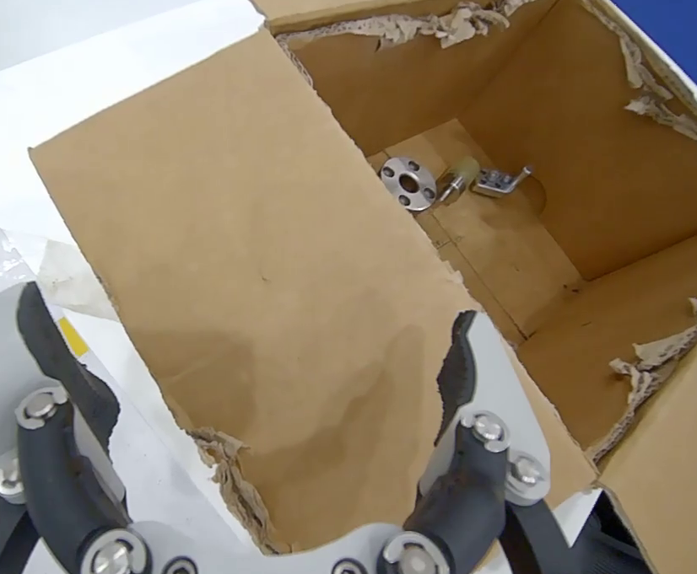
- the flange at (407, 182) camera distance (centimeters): 37.9
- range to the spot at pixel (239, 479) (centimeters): 12.9
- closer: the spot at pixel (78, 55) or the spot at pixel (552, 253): spot at pixel (78, 55)
